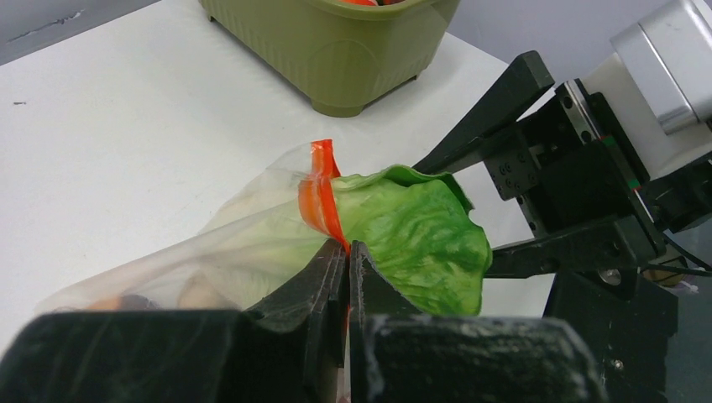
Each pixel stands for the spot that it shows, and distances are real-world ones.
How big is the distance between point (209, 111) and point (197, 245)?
200mm

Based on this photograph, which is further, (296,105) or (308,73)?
(296,105)

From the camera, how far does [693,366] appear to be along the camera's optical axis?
1.286ft

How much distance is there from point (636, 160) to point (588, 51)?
0.583 metres

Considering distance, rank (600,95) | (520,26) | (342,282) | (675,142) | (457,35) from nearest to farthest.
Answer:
(342,282) < (675,142) < (600,95) < (520,26) < (457,35)

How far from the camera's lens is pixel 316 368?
2.57 inches

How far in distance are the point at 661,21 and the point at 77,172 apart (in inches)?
19.06

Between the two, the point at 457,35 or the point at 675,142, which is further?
the point at 457,35

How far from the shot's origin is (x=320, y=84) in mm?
453

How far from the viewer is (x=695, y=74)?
12.2 cm

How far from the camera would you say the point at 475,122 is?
0.698 feet

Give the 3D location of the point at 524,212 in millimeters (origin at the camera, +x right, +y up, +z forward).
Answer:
(110, -5, 245)

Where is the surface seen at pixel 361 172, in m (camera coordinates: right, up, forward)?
(0.001, 0.042, 0.456)

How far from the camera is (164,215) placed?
37.7 cm

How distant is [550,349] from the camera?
0.032 m

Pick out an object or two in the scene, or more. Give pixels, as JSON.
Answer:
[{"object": "orange-red zipper", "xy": [317, 197]}]

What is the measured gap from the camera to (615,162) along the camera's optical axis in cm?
16.8

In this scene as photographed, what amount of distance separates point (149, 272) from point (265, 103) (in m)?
0.260
